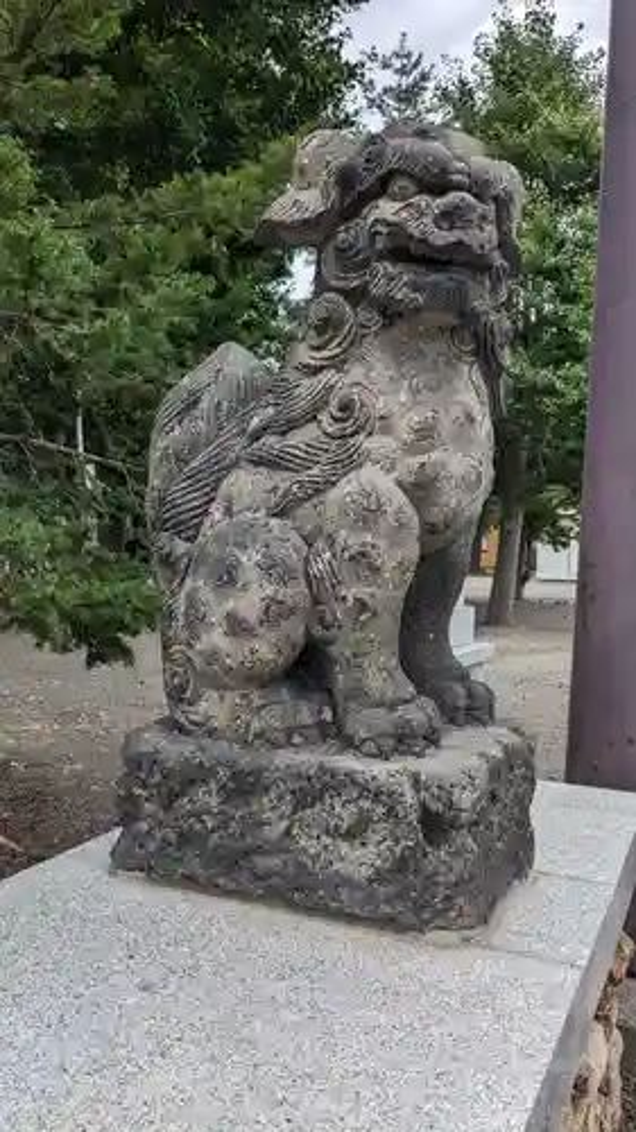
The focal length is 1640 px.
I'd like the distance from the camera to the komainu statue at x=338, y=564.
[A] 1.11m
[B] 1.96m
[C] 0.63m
[B]
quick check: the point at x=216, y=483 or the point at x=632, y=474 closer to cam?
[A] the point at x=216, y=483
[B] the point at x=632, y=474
[A]
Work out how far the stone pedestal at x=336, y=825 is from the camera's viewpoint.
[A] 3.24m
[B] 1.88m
[B]
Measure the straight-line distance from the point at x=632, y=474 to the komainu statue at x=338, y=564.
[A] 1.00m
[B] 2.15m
[A]
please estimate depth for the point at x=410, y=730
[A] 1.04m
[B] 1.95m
[B]
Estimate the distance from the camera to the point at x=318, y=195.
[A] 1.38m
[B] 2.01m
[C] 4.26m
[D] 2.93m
[B]
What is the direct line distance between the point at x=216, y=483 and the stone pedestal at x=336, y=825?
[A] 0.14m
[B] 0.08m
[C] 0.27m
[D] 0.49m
[D]
